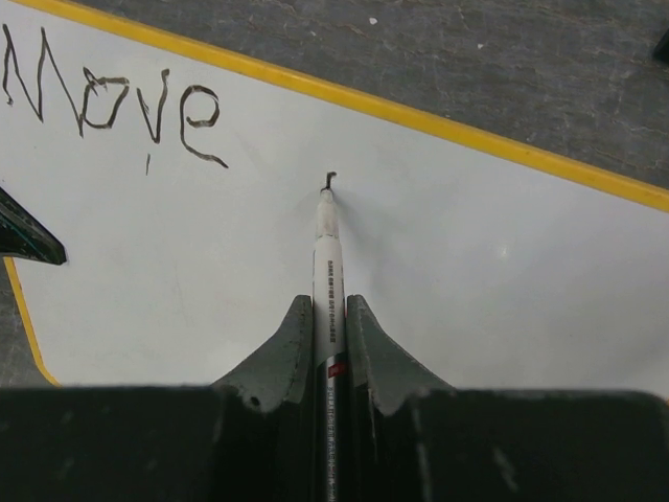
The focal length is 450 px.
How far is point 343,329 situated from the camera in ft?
0.359

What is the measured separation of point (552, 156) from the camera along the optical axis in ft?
0.494

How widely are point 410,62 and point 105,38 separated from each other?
0.285 meters

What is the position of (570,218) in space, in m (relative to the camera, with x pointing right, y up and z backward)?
(0.083, 0.012, -0.158)

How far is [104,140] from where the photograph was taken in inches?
7.92

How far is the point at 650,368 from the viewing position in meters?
0.181

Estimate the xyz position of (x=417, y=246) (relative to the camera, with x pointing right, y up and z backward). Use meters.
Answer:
(0.034, 0.002, -0.183)

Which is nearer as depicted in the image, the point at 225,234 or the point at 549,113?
the point at 225,234

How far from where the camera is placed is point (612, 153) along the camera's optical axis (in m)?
0.375

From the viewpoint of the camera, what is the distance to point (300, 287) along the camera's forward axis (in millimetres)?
213

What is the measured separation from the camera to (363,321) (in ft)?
0.368

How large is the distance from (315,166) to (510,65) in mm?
299

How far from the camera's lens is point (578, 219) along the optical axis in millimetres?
157

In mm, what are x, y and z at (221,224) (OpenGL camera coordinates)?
(-52, 12, -206)

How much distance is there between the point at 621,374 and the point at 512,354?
0.142 feet

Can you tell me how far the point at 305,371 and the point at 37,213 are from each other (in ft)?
0.737

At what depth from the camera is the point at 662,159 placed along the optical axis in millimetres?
372

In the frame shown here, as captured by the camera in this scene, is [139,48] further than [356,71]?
No

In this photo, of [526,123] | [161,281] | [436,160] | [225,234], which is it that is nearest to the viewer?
[436,160]

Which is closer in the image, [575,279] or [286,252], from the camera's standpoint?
[575,279]

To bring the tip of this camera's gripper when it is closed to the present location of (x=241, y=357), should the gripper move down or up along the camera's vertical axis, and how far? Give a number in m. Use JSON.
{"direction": "down", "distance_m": 0.042}

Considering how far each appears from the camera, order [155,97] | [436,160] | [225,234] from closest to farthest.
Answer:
[436,160], [155,97], [225,234]

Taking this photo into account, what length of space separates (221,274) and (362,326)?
5.18 inches

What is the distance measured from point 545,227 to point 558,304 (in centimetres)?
3.6

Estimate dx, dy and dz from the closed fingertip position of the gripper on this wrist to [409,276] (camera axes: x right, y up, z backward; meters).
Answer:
(0.032, 0.007, -0.043)

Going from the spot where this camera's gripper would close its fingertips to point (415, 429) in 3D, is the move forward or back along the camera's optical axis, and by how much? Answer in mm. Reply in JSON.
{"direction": "back", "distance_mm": 118}

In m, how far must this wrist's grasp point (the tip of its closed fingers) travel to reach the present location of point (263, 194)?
0.066
